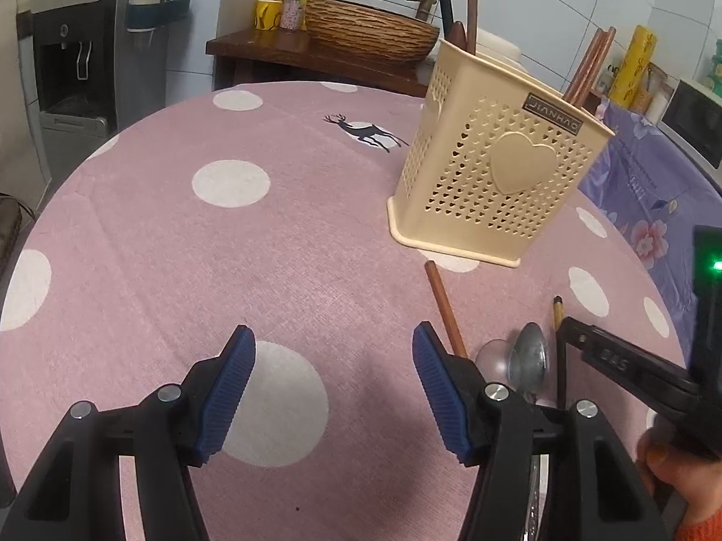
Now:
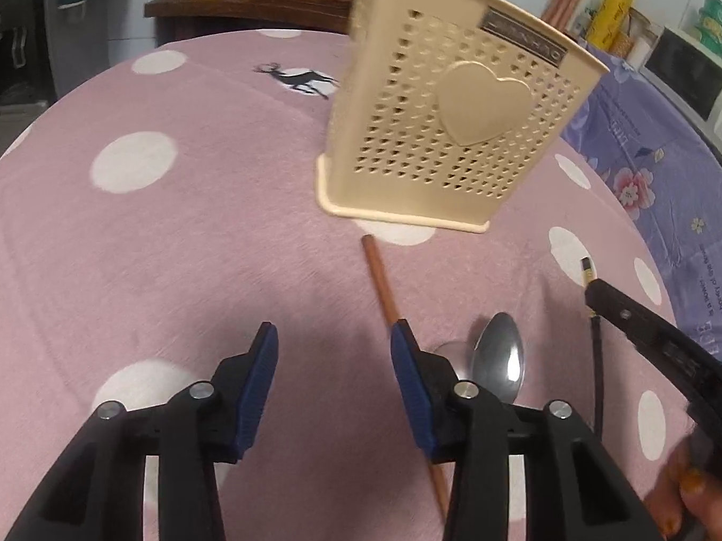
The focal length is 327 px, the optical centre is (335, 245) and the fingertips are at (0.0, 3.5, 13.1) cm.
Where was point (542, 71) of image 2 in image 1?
[565, 138]
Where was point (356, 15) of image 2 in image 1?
[434, 92]
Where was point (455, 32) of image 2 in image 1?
[506, 111]
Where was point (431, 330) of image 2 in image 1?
[477, 335]
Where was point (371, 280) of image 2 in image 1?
[433, 295]
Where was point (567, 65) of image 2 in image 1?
[583, 134]
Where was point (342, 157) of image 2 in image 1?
[417, 198]
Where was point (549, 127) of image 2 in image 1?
[569, 181]
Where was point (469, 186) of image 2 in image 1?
[507, 227]
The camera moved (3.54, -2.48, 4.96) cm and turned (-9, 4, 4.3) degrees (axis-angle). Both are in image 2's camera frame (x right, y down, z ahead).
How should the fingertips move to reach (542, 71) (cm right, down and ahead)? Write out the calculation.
Match in image 1: (565, 138)
Lens distortion: too large to triangulate
Depth by eye ≈ 12.3 cm
Right of the camera ≈ 10.5 cm
Down from the camera ≈ -8.8 cm
From the fingertips = (right, down, depth) - fingertips = (10.5, -8.8, 12.3) - (0.0, 3.5, 13.1) = (10.5, -12.3, -0.8) cm
Between the fingers? no
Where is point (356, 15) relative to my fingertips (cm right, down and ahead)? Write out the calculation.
Match in image 1: (434, 92)
Lens distortion: too large to triangulate
Depth by eye ≈ 14.1 cm
Right of the camera ≈ 1.1 cm
Down from the camera ≈ -12.1 cm
From the fingertips = (right, down, depth) - fingertips = (1.1, -12.1, 14.1) - (0.0, 3.5, 13.1) = (1.1, -15.6, 1.0) cm
Between the fingers? no
